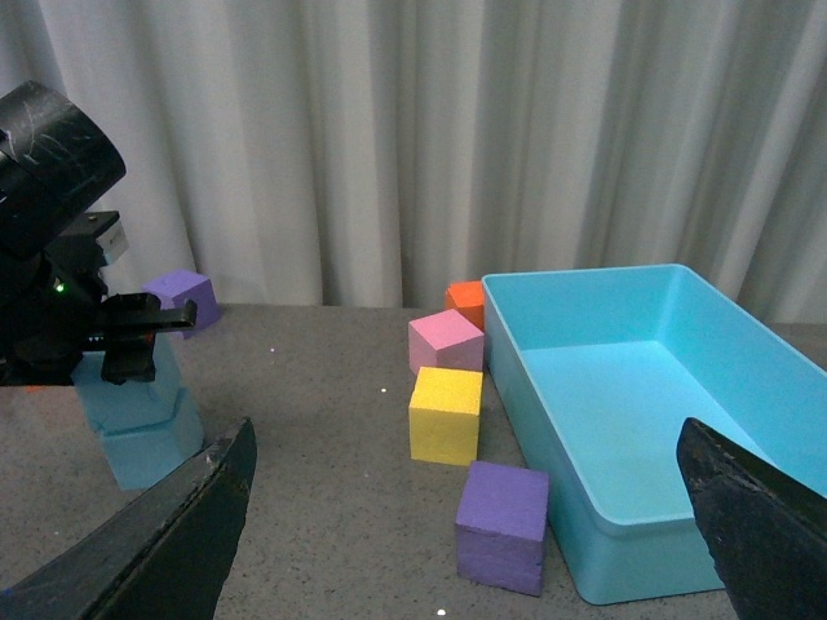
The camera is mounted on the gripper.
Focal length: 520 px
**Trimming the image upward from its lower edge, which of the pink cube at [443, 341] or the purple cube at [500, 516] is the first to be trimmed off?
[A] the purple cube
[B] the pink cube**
A

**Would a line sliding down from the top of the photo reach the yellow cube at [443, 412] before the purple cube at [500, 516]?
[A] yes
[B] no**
A

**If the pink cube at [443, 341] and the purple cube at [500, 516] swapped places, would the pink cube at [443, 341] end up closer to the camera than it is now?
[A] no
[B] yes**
B

